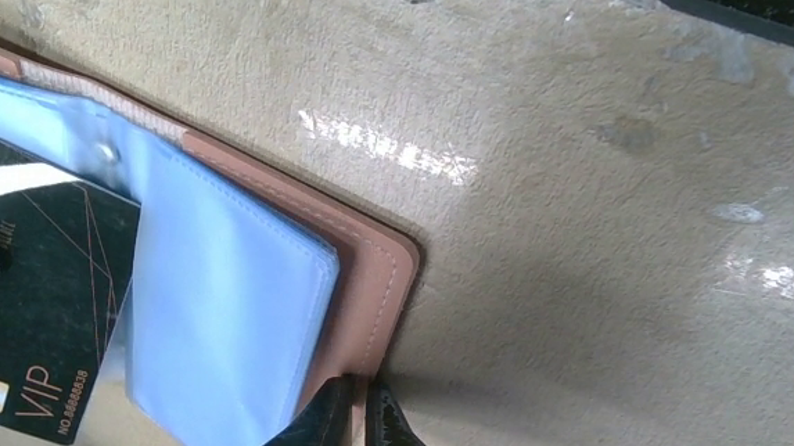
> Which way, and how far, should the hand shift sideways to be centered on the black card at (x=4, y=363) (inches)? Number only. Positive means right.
-4.0
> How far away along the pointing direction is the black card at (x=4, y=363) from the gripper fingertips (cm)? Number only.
1.7
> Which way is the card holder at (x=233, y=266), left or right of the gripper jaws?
left
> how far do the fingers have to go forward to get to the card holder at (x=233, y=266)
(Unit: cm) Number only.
1.6
